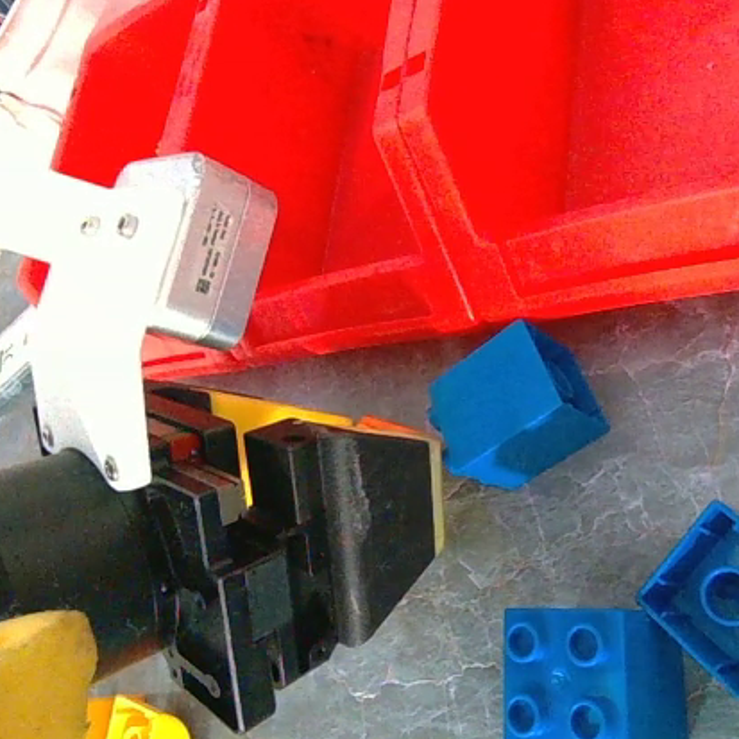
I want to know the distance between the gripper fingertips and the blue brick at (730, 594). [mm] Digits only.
100

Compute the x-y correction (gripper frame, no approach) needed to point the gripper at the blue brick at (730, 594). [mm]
68 to the right / 45 down

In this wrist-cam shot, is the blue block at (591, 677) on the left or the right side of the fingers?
right

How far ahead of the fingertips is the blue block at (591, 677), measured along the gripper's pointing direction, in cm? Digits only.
4.3

